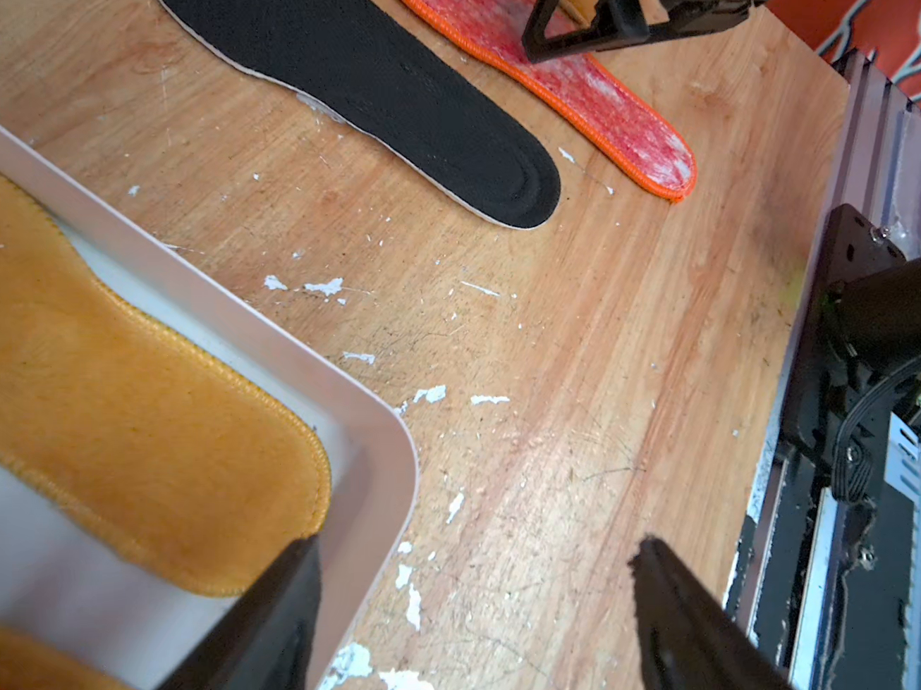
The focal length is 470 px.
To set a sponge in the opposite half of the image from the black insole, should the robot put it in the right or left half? right
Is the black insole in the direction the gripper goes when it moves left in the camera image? yes
